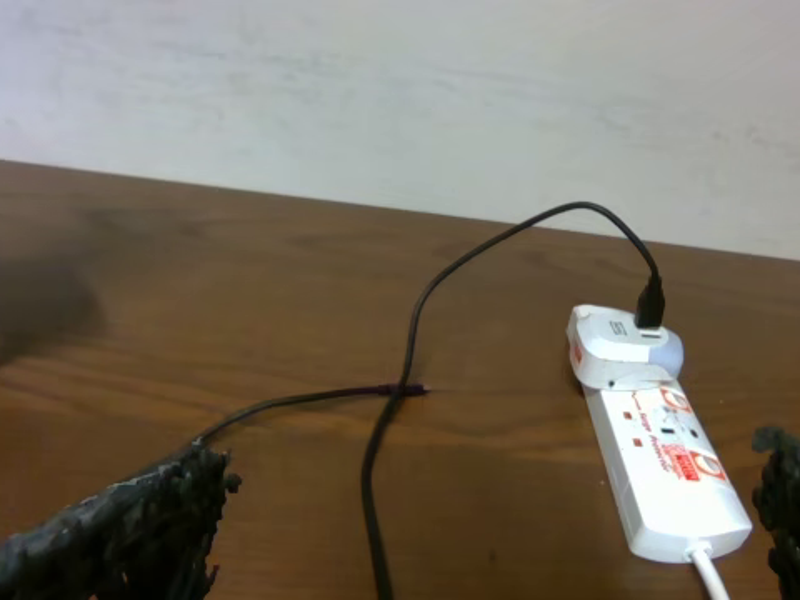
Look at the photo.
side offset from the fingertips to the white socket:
right: 99 mm
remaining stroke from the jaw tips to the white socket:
165 mm
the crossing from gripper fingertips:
259 mm
